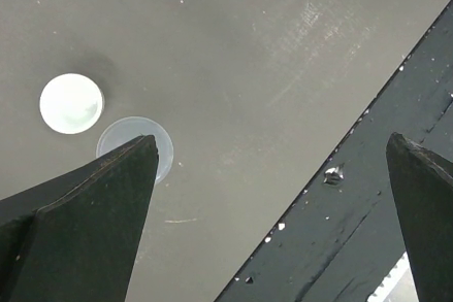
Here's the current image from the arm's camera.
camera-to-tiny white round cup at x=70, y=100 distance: 31 cm
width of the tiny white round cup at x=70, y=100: 5 cm
